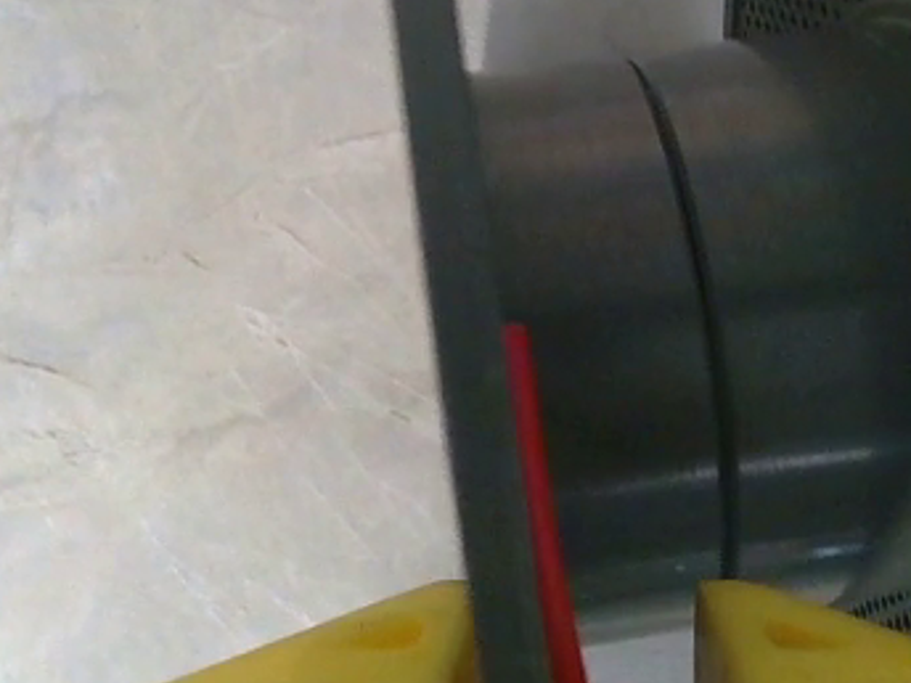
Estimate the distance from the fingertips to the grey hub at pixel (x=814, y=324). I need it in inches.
around 1.9 in

